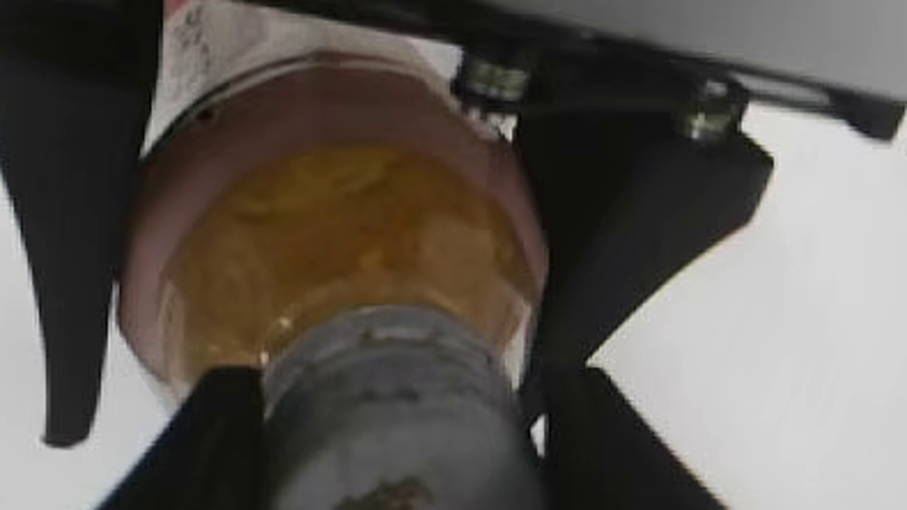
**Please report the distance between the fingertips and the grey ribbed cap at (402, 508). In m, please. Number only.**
0.023

